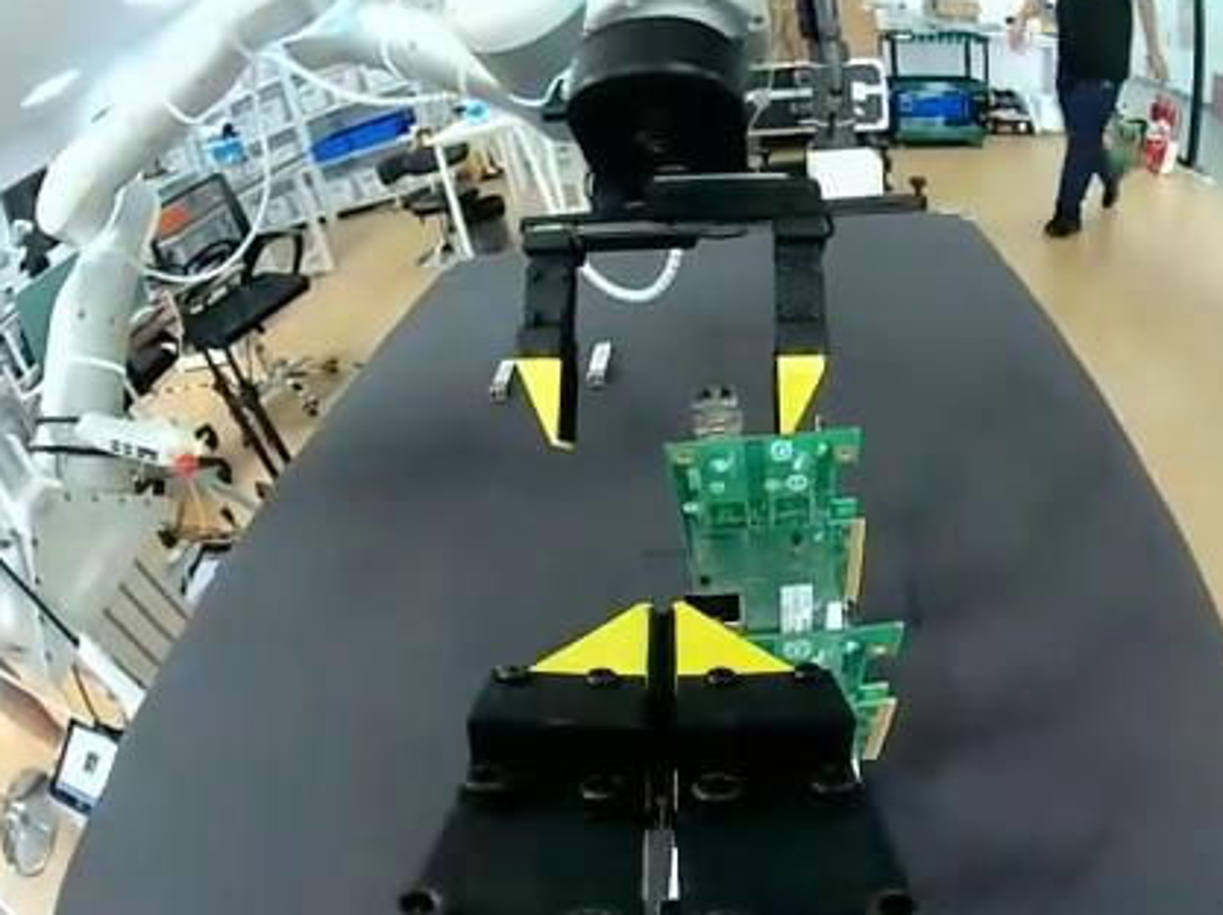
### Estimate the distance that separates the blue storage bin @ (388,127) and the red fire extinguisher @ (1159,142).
Approx. 519.1 centimetres.

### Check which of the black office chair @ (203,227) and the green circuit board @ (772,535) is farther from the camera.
The black office chair.

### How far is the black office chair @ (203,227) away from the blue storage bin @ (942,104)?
Approx. 412.2 centimetres.

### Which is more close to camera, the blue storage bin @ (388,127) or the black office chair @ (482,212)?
The black office chair.

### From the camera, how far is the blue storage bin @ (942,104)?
Approx. 339.9 centimetres.

